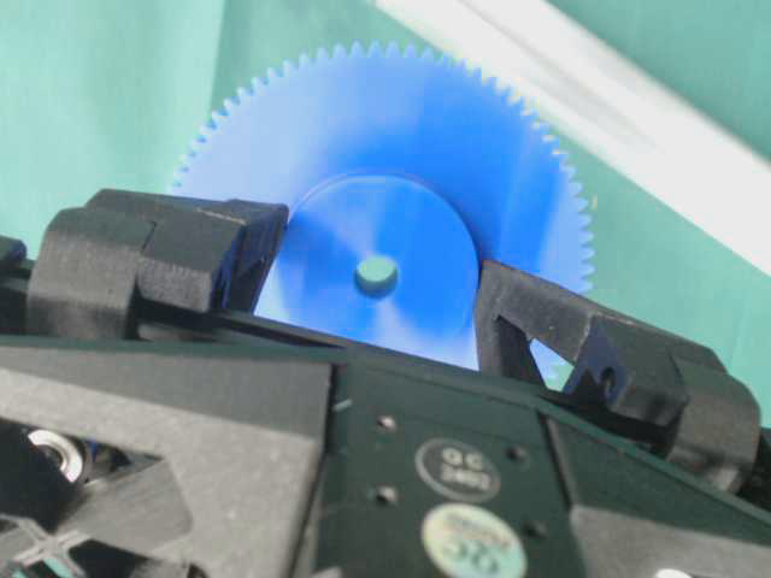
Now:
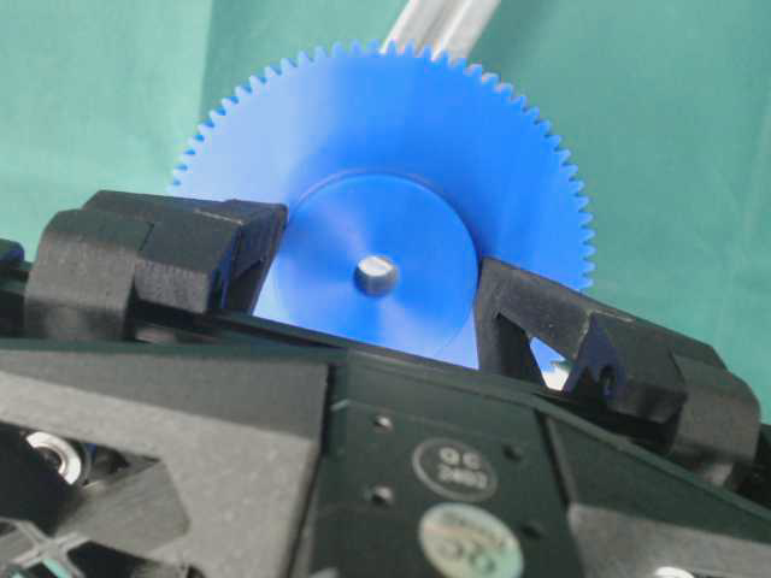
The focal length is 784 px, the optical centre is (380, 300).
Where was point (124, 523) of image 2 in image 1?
moved
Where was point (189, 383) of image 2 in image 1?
moved
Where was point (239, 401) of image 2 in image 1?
moved
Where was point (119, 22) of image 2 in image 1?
out of view
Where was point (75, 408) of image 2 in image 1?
moved
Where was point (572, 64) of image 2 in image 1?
out of view
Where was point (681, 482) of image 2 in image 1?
on the gripper
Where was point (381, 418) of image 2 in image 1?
moved
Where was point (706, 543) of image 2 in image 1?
moved
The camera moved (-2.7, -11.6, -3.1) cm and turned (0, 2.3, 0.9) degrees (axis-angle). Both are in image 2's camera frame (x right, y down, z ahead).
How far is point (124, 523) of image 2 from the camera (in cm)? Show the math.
Match in image 1: it moved, so can't triangulate
Depth by eye ~ 9.4 cm
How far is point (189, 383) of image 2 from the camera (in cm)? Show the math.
Match in image 1: it moved, so can't triangulate
Depth by eye ~ 9.4 cm
